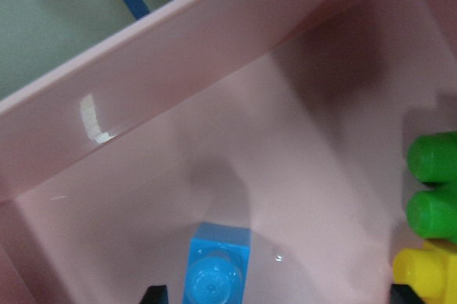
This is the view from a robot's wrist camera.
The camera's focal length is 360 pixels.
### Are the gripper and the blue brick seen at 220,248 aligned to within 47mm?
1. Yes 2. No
1.

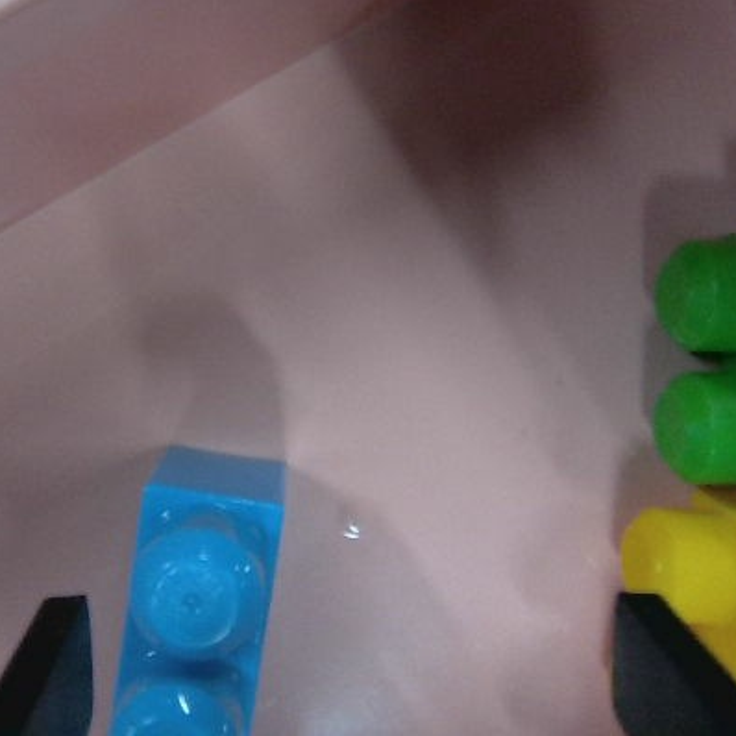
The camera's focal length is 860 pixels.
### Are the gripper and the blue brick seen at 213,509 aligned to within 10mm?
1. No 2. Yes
1.

